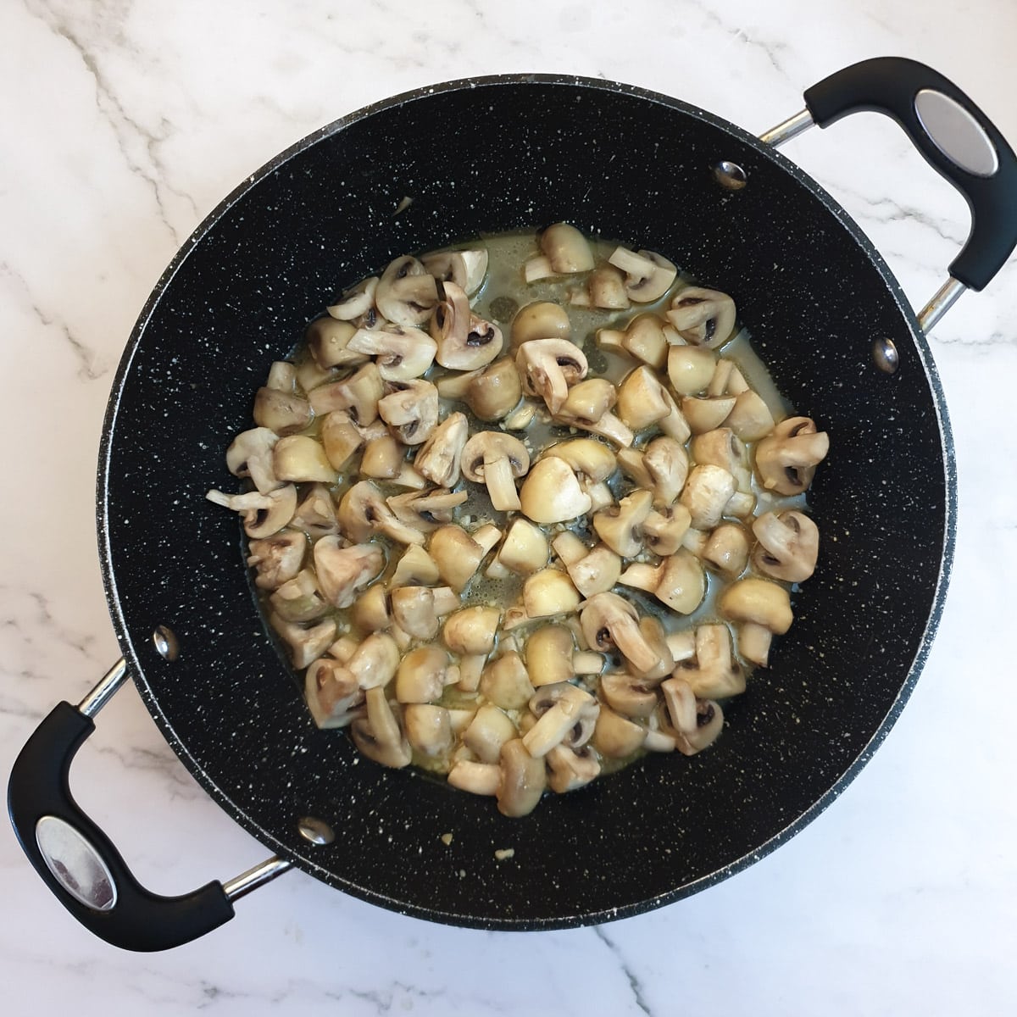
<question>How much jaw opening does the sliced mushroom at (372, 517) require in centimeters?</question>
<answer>1.8</answer>
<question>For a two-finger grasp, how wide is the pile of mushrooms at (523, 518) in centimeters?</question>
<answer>21.8</answer>
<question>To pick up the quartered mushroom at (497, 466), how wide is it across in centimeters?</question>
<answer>2.4</answer>
